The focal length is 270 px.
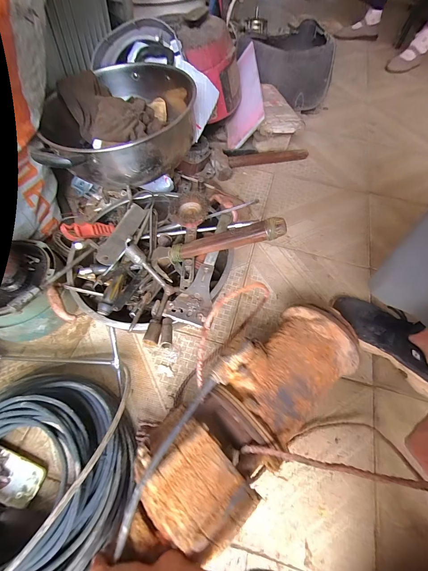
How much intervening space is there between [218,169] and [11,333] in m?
0.700

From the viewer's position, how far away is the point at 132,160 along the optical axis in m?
0.512

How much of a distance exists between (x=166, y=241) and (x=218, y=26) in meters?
0.785

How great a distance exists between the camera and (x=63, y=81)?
2.066 ft

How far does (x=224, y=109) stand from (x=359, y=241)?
604 mm

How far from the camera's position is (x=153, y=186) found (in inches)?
26.71

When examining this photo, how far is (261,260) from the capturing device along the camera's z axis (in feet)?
2.300

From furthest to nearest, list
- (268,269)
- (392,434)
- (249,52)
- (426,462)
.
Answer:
(249,52) → (268,269) → (392,434) → (426,462)

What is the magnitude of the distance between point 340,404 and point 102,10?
1.316 meters

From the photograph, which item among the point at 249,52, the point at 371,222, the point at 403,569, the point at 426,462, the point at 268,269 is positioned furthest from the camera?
the point at 249,52

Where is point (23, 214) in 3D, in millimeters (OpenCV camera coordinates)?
(-413, -155, 580)

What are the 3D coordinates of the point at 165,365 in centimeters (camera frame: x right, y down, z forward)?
(-10.1, 16.4, 54.8)

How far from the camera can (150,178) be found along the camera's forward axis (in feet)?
1.868

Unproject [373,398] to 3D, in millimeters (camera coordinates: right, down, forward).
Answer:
(319, 226, 534)

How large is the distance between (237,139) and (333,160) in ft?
1.229

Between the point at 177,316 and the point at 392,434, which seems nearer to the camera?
the point at 177,316

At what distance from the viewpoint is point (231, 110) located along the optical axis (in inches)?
35.97

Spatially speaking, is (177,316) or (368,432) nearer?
(177,316)

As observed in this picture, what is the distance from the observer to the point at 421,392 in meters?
0.534

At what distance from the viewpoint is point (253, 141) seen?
0.938m

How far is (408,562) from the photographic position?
0.417m

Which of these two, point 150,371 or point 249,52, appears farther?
point 249,52

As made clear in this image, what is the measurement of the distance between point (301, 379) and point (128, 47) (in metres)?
0.912
